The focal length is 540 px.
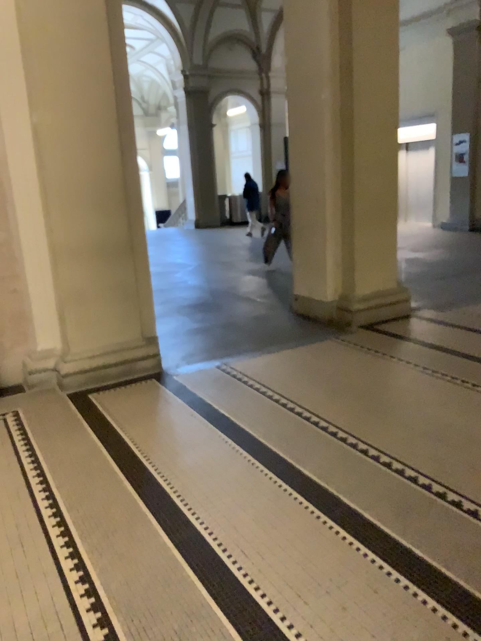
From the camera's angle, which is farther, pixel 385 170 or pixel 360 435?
pixel 385 170

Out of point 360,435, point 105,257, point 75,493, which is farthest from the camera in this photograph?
point 105,257

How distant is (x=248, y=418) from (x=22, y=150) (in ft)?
7.77

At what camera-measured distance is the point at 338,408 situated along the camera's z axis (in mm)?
3248

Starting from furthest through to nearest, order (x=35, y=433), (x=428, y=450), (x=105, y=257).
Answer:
(x=105, y=257) → (x=35, y=433) → (x=428, y=450)

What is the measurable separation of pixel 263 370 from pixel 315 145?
89.7 inches

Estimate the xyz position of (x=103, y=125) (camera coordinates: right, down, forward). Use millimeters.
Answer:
(-954, -1330, 3705)

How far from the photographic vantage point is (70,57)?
3.49m

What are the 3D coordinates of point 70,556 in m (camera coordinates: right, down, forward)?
(-0.66, 0.91, 2.08)

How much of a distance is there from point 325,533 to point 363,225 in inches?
135

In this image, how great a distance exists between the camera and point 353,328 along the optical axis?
4875 mm

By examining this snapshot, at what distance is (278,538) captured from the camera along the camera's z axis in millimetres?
2102

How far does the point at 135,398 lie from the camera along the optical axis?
362cm

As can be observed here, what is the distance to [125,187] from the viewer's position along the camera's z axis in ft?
13.1

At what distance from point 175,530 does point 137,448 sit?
779mm

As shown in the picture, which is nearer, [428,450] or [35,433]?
[428,450]

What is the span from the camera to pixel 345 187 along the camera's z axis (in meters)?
4.94

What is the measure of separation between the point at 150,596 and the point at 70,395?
2113 mm

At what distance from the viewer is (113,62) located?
12.2 ft

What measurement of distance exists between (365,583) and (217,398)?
1.84 meters

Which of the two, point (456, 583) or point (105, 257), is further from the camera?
point (105, 257)

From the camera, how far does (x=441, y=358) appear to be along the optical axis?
399 cm

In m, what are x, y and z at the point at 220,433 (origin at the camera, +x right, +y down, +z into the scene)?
(-0.12, 0.64, 3.02)
